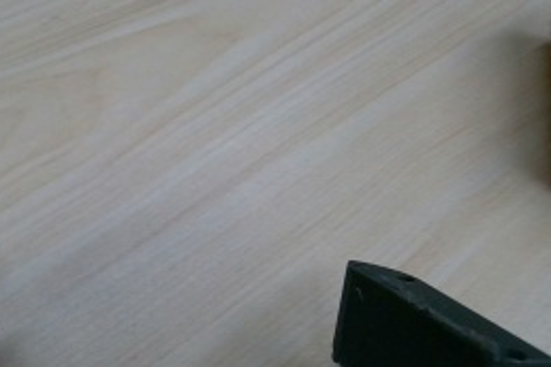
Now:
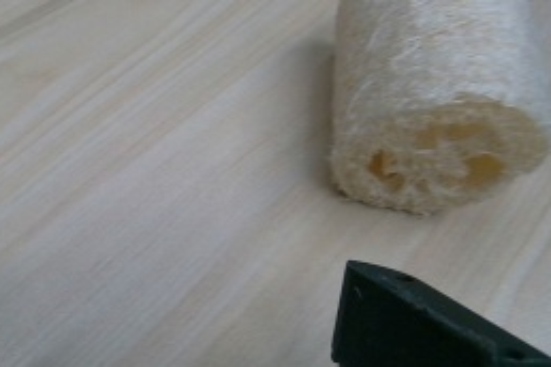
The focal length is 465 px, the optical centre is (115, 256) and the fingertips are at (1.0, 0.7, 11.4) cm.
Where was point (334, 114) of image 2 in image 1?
out of view
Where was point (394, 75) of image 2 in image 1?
out of view
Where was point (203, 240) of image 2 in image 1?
[409, 217]
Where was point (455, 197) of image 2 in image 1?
out of view
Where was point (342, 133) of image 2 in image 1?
out of view
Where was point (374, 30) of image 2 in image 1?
out of view
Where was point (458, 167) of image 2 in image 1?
out of view
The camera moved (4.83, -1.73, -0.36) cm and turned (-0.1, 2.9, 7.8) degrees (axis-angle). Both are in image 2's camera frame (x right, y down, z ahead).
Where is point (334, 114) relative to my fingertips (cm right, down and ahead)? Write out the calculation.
Match in image 1: out of view, so can't triangulate
Depth ≈ 13.6 cm
Right of the camera = (x - centre x) · depth / focal length = (334 - 115) · 13.6 / 465 = 6.4 cm
Down from the camera = (y - centre y) · depth / focal length = (114 - 256) · 13.6 / 465 = -4.2 cm
Offset = (right, down, depth) - fingertips = (6.4, -4.2, 13.6) - (1.0, 0.7, 11.4) = (5.4, -4.9, 2.2) cm
Is that point where the fingertips would close? no
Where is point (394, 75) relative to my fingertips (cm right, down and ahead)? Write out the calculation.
Match in image 1: out of view, so can't triangulate
Depth ≈ 11.4 cm
Right of the camera = (x - centre x) · depth / focal length = (394 - 115) · 11.4 / 465 = 6.8 cm
Down from the camera = (y - centre y) · depth / focal length = (75 - 256) · 11.4 / 465 = -4.4 cm
Offset = (right, down, depth) - fingertips = (6.8, -4.4, 11.4) - (1.0, 0.7, 11.4) = (5.8, -5.1, 0.0) cm
Is that point where the fingertips would close? no
